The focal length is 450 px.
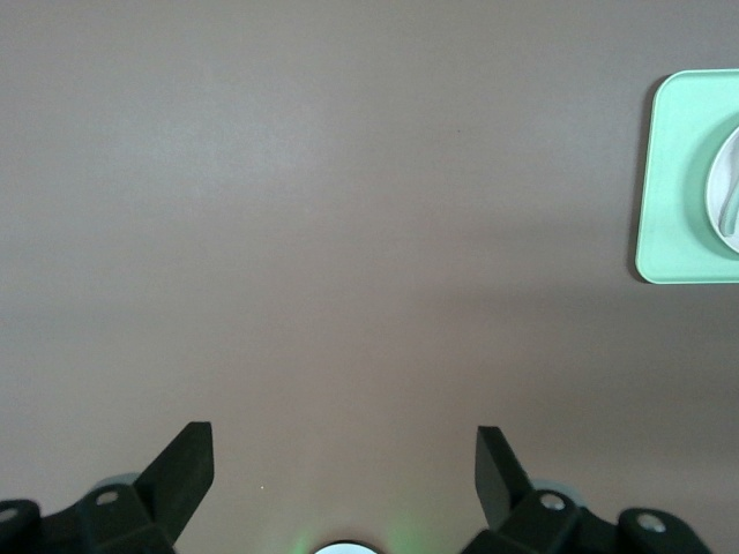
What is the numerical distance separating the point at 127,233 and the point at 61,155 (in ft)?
0.425

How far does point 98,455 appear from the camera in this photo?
681 mm

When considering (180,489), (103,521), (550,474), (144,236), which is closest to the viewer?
(103,521)

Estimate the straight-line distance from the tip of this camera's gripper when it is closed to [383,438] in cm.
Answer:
52.7

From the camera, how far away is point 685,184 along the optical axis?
0.574 meters

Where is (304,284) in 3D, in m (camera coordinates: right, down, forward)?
(-0.095, 0.004, 0.617)

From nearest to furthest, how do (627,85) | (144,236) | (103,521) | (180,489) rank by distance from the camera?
(103,521) < (180,489) < (627,85) < (144,236)

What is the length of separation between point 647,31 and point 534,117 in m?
0.163

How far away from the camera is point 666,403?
641 millimetres

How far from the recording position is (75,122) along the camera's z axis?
22.78 inches

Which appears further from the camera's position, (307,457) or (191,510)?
(307,457)

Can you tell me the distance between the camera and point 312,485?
0.683 meters

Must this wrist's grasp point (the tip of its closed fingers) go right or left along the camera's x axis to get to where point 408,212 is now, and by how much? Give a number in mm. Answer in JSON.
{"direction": "right", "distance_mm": 57}

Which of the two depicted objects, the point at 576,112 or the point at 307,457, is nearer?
the point at 576,112

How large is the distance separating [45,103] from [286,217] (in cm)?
34.2

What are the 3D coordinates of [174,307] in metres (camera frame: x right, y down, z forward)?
(-0.279, 0.036, 0.629)

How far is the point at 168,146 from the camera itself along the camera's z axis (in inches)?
22.93

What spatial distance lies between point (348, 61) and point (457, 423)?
51.6cm

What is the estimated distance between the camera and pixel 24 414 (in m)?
0.669

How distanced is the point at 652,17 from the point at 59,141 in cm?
76.6

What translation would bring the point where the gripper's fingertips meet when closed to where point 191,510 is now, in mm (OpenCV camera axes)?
(-45, 8, -28)

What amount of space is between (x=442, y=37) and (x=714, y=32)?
1.074ft

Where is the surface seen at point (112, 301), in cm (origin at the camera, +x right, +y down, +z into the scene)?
(-36.9, 2.8, 62.9)

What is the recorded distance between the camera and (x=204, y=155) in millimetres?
584

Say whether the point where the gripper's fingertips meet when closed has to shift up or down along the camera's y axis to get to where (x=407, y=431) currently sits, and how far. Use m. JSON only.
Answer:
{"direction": "down", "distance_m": 0.158}

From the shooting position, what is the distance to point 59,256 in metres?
0.617
